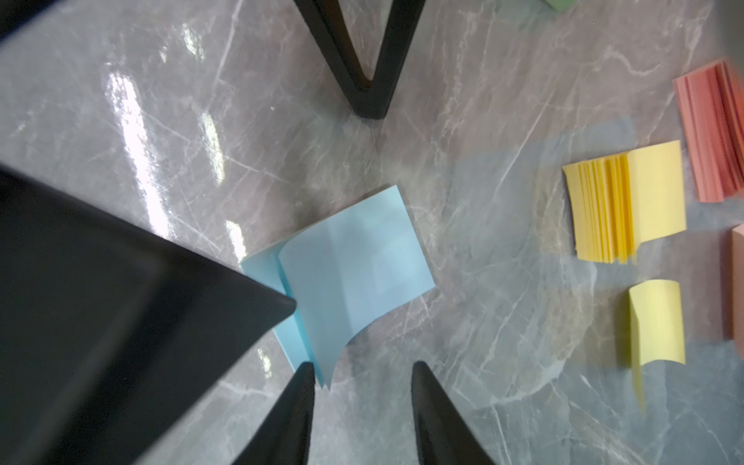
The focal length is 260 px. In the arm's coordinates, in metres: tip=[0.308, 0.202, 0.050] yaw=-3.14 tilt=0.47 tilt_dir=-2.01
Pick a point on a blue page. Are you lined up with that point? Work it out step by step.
Blue page: pixel (355, 267)
Going straight down, the gripper lands at: (352, 338)
Error right in the image ≈ 0.001 m
Error up in the image ≈ 0.032 m
Image right, in the arm's axes = (cos(yaw), sin(yaw)) = (cos(-3.14), sin(-3.14)) = (-1.000, -0.002)
Image up, in the arm's axes = (-sin(yaw), cos(yaw)) = (0.002, -1.000)
Move = error right × image right + error up × image up = 0.001 × (-1.000, -0.002) + 0.032 × (0.002, -1.000) = (-0.001, -0.032) m
New position = tip + move = (0.308, 0.202) + (-0.001, -0.032) = (0.307, 0.170) m
Length of the move = √((-0.001)² + (-0.032)²) = 0.032 m
Lined up (within 0.02 m)? 0.032 ≥ 0.02, so no
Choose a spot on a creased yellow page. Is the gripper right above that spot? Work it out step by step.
Creased yellow page: pixel (655, 163)
Going straight down, the gripper lands at: (352, 338)
Error right in the image ≈ 0.179 m
Error up in the image ≈ 0.085 m
Image right, in the arm's axes = (cos(yaw), sin(yaw)) = (cos(-3.14), sin(-3.14)) = (-1.000, -0.002)
Image up, in the arm's axes = (-sin(yaw), cos(yaw)) = (0.002, -1.000)
Move = error right × image right + error up × image up = 0.179 × (-1.000, -0.002) + 0.085 × (0.002, -1.000) = (-0.179, -0.085) m
New position = tip + move = (0.308, 0.202) + (-0.179, -0.085) = (0.129, 0.117) m
Length of the move = √((-0.179)² + (-0.085)²) = 0.198 m
Lined up (within 0.02 m)? 0.198 ≥ 0.02, so no
